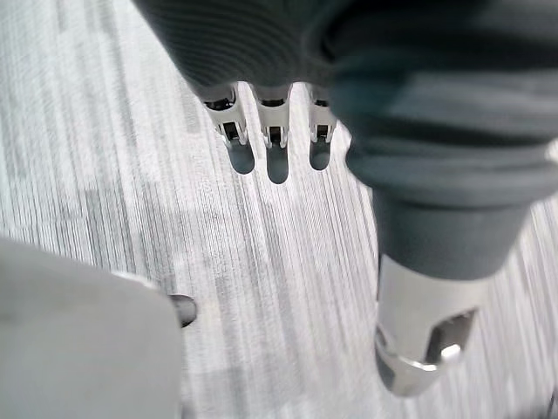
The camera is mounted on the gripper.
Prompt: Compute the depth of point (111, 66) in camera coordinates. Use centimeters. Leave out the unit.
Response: 50.9

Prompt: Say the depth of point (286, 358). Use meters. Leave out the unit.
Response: 0.563

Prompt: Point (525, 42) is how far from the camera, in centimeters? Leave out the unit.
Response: 3.9

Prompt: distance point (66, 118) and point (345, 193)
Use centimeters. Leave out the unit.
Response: 60.1

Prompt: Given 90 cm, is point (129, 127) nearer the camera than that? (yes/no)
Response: Yes

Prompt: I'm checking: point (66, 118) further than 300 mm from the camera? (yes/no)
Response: Yes

